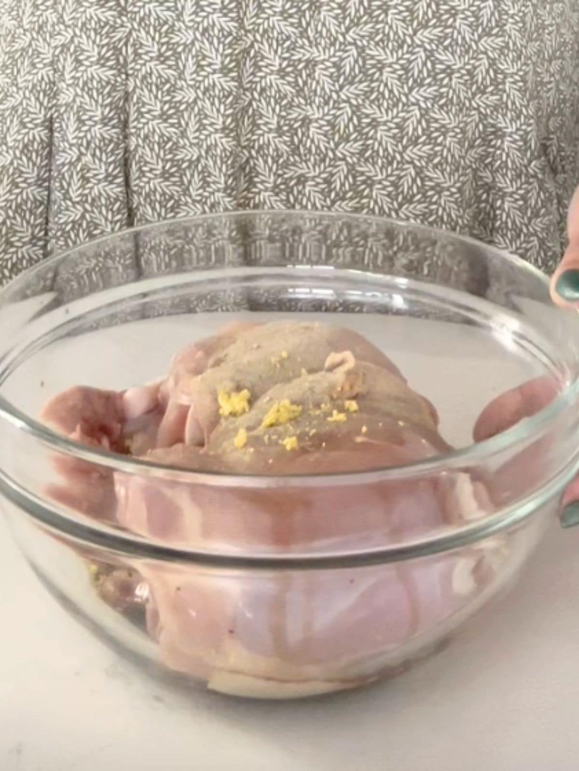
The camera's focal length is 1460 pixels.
The pink raw meat — how wide is it in reality?
Options: 25 cm | 17 cm | 12 cm | 8 cm
17 cm
